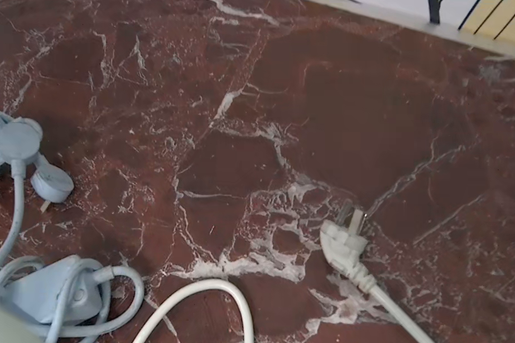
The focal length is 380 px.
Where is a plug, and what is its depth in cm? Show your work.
Location: (341, 242)
Edge pixels: (324, 255), (365, 248)
Apparent size = √((365 - 324)² + (255 - 248)²) = 42 px
Real size ≈ 3.0 cm
Depth = focal length · real size / apparent size = 380 · 3.0 / 42 = 27.1 cm
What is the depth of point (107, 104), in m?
0.42
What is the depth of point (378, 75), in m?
0.37
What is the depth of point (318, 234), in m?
0.31
